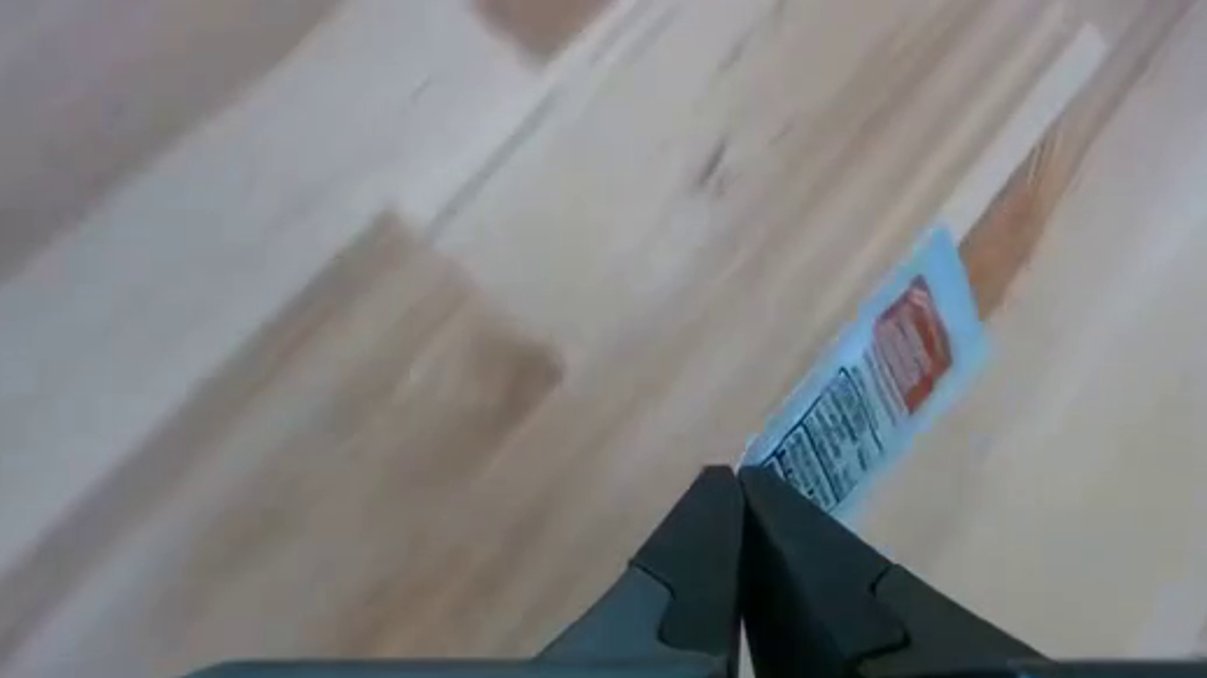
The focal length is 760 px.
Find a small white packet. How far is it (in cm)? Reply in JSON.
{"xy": [879, 392], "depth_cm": 15.1}
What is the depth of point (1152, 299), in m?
0.172
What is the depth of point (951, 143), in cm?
16.2
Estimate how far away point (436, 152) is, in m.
0.134
